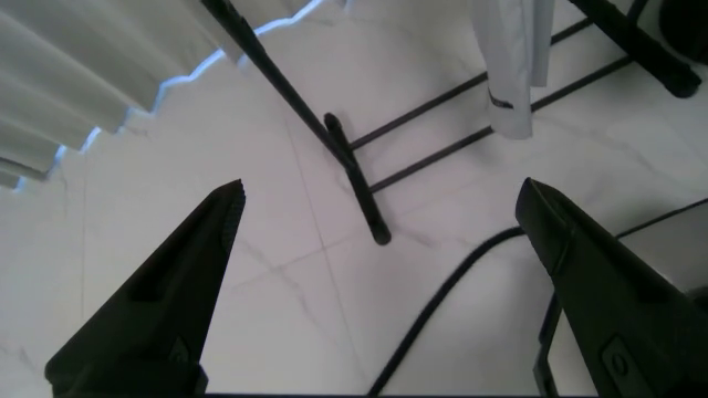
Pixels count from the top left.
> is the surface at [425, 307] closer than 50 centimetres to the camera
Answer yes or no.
No
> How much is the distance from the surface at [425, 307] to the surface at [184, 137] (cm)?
94.9
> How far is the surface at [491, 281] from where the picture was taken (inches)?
29.5
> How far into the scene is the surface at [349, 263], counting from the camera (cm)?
86.6
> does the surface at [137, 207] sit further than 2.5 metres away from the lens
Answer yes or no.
No
